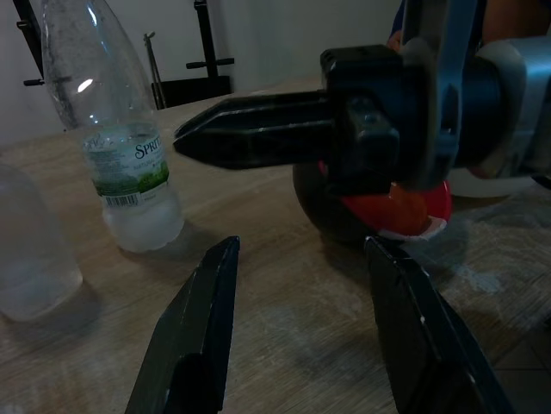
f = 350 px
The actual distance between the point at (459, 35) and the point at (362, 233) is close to 0.139 metres.
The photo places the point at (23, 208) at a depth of 0.218 metres.
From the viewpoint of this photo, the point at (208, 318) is 0.072 metres away.
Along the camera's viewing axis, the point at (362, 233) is 0.233 metres out.
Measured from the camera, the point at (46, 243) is 0.231 metres away.
